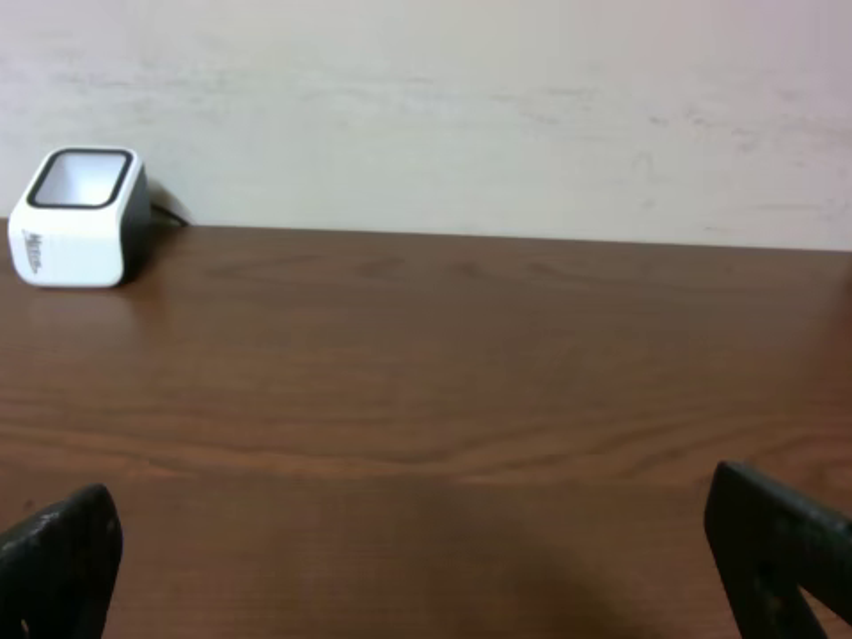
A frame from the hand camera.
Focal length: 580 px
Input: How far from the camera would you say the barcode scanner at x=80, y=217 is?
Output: The camera is 447 millimeters from the barcode scanner at x=80, y=217.
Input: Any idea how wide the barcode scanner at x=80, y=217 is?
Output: Maybe 108 millimeters.
